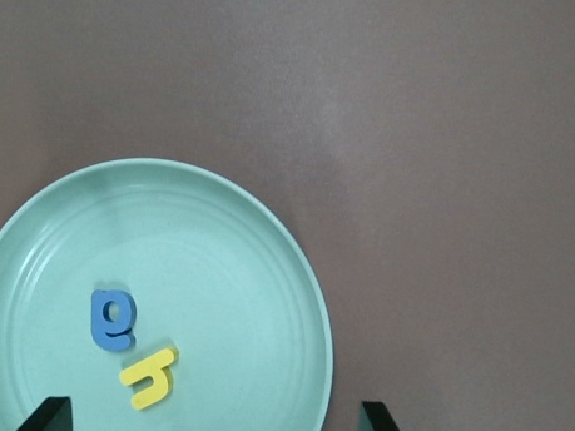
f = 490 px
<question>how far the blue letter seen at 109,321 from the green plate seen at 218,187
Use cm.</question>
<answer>About 9.5 cm.</answer>
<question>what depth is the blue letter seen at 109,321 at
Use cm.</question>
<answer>About 25.6 cm.</answer>
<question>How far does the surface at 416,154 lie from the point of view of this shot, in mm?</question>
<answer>About 265 mm.</answer>
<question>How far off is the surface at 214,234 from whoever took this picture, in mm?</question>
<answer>About 262 mm.</answer>
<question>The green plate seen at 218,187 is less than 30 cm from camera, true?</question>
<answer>Yes.</answer>
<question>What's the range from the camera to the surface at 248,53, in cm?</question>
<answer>About 27.7 cm.</answer>
